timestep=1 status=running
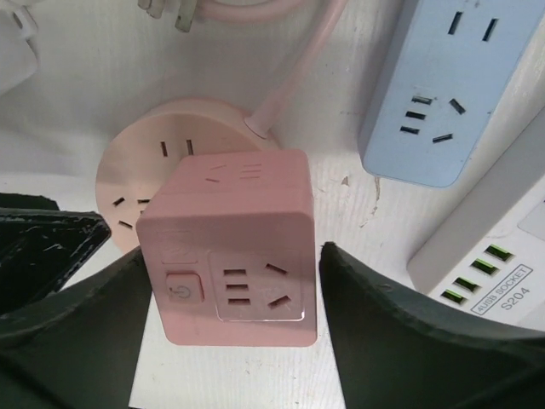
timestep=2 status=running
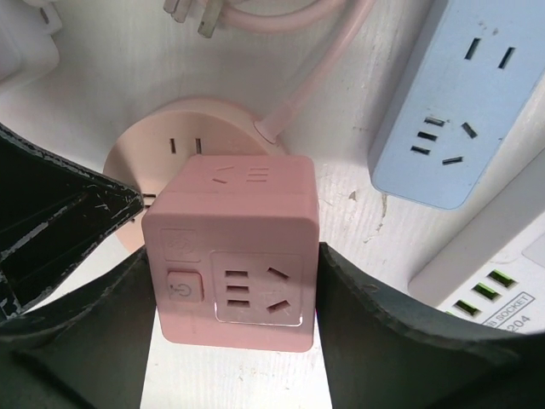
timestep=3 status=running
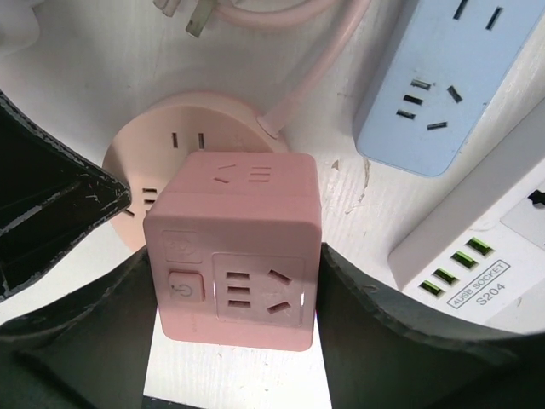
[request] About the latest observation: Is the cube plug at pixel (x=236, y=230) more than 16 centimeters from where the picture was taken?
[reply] No
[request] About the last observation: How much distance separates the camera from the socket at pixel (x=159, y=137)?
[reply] 17 centimeters
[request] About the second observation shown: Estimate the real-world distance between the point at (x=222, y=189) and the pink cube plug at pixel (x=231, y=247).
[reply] 2 centimeters
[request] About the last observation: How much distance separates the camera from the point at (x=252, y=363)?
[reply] 27 centimeters
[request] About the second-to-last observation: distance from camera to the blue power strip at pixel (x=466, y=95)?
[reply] 15 centimeters
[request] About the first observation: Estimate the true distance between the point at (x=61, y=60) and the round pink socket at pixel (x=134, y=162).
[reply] 7 centimeters
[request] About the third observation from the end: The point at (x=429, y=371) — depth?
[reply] 7 centimeters
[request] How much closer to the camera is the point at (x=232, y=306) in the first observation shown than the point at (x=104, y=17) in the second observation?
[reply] 5 centimeters
